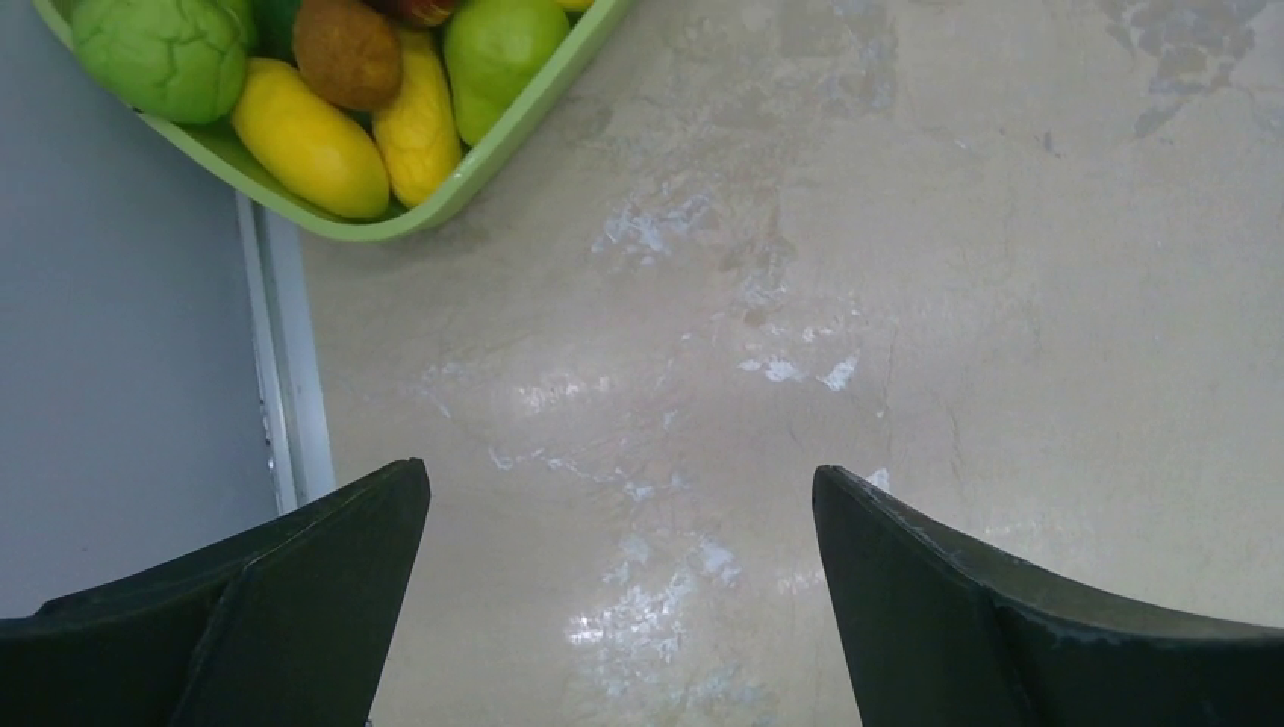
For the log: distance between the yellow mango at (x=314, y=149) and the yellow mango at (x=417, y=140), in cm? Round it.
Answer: 5 cm
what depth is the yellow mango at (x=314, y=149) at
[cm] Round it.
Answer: 34 cm
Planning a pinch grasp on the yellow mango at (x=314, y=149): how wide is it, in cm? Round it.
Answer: 5 cm
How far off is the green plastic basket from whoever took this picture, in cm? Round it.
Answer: 34 cm
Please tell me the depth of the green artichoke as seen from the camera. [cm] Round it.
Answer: 31 cm
